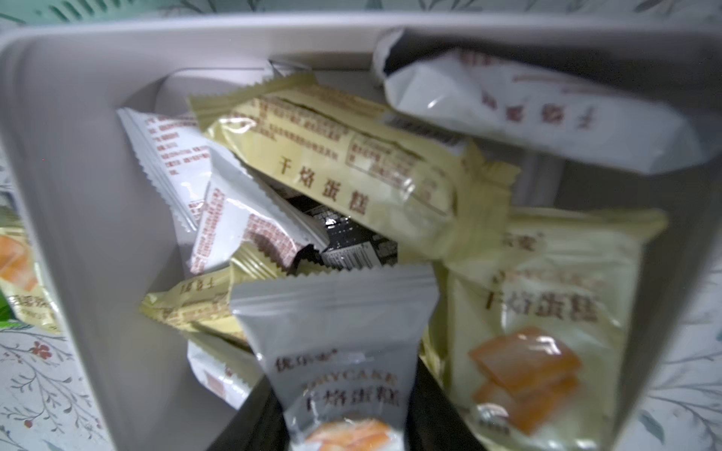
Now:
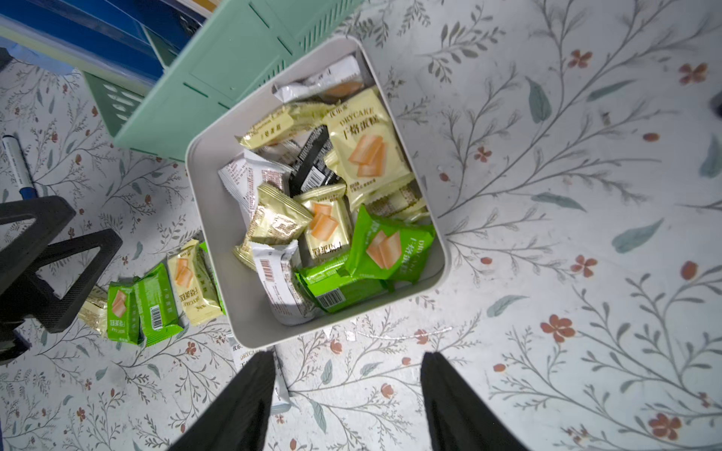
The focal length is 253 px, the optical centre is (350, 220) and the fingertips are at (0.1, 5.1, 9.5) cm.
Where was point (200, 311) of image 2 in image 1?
[53, 328]
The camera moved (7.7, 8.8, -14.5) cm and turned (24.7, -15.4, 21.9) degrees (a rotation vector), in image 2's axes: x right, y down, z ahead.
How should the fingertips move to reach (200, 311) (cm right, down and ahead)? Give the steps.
Same point in image 1: (53, 328)
Lens distortion: small
With the camera's turn undone = (53, 328) rotated by (-24.7, 15.4, -21.9) degrees = (181, 563)
Disparity in y = 563 - 311 = 252 px
Pixels from centre = 563 - 220 = 343 px
Depth = (focal length * move down - pixels from centre * move ahead) / disparity = (253 * 8.8 - 343 * (-14.5)) / 252 = (2226.4 - (-4973.5)) / 252 = 7199.9 / 252 = 28.6 cm
Right of the camera ≈ -16.9 cm
Down from the camera ≈ 9.5 cm
Offset = (right, down, depth) - fingertips = (-16.9, 9.5, 28.6) - (0.1, 5.1, 9.5) = (-17.0, 4.4, 19.1) cm
Between the fingers? no
